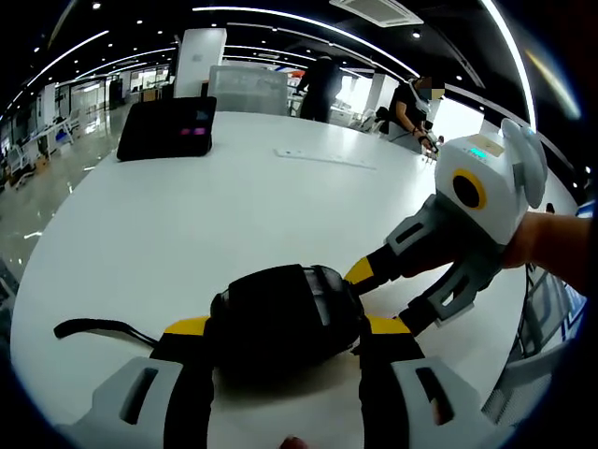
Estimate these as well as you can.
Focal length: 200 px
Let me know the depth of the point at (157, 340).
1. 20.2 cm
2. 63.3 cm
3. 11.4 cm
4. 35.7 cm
3
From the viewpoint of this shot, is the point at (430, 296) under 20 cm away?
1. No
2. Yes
2
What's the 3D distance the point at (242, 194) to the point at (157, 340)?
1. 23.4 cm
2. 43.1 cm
1
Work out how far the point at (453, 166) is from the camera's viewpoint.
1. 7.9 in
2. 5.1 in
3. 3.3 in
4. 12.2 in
3
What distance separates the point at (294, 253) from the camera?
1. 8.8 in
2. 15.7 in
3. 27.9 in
1
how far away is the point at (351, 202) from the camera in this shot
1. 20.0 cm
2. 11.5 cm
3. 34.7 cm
3
